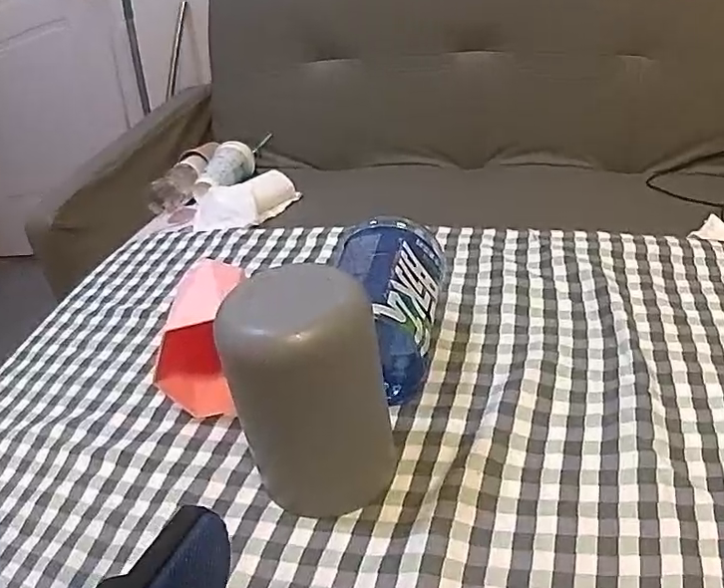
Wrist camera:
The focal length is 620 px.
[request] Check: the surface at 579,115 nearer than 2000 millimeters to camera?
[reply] Yes.
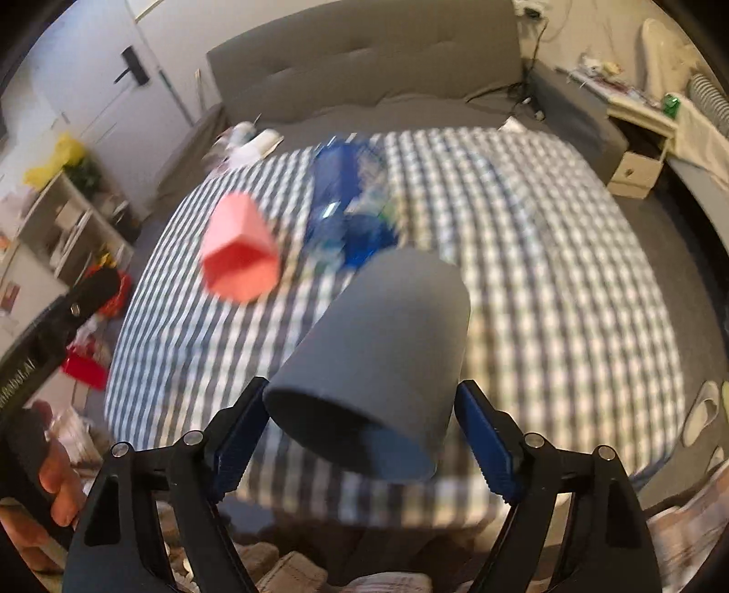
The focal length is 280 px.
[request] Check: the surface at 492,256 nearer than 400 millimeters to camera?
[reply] Yes.
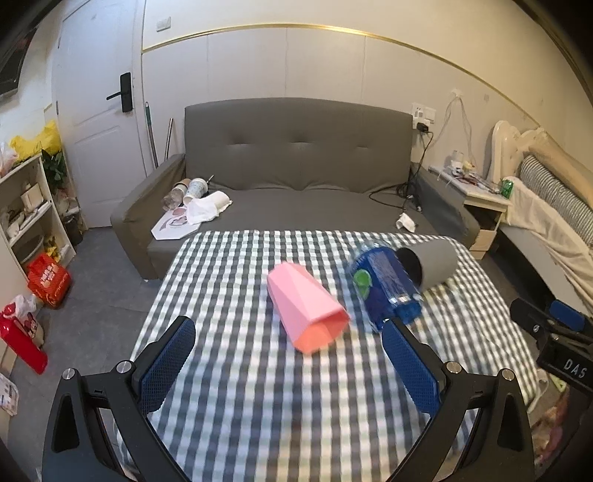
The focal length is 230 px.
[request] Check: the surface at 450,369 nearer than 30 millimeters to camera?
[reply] No.
